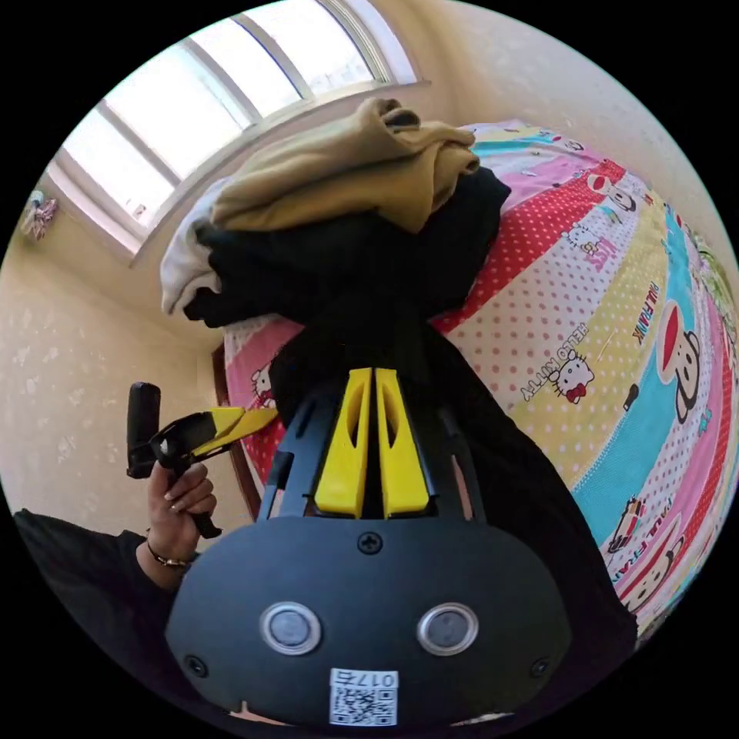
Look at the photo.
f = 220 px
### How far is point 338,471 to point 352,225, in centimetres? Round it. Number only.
15

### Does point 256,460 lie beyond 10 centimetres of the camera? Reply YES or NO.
YES

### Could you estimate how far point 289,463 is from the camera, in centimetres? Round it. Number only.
7

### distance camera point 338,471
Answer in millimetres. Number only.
68

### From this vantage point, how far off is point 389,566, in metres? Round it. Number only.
0.04

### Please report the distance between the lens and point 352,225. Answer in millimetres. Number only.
132

